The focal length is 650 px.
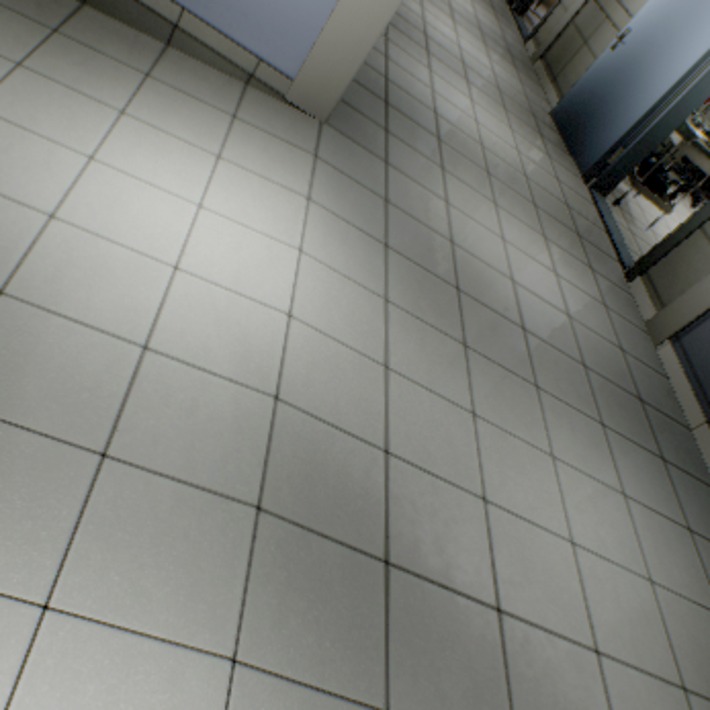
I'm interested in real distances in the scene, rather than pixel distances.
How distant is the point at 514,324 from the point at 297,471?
7.25 feet

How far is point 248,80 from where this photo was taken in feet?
13.6

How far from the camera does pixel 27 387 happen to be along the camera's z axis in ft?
6.25

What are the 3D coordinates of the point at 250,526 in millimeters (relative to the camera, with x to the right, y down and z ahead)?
(-327, 535, 1948)

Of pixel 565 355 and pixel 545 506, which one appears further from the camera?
pixel 565 355

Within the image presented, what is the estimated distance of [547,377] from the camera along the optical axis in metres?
3.83

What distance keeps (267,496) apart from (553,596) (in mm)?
1296

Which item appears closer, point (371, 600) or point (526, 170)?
point (371, 600)

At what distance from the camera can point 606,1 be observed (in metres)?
8.76

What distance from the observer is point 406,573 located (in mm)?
2207

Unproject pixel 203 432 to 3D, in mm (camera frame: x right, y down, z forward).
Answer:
(-510, 264, 2116)

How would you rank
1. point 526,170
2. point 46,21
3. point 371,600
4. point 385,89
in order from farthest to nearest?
point 526,170, point 385,89, point 46,21, point 371,600

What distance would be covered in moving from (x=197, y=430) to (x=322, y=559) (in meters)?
0.59

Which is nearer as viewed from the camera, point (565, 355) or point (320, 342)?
point (320, 342)

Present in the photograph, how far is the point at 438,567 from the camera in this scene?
7.61 ft

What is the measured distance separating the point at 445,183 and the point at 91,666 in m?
4.12

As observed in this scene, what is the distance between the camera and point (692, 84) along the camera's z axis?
258 inches

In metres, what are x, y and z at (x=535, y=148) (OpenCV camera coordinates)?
(1.72, -1.98, 6.97)

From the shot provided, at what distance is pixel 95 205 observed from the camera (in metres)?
2.66

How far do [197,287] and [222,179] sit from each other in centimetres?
88

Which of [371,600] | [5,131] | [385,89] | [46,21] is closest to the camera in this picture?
[371,600]

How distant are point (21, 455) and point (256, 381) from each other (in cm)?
90

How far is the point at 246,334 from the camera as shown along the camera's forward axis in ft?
8.40
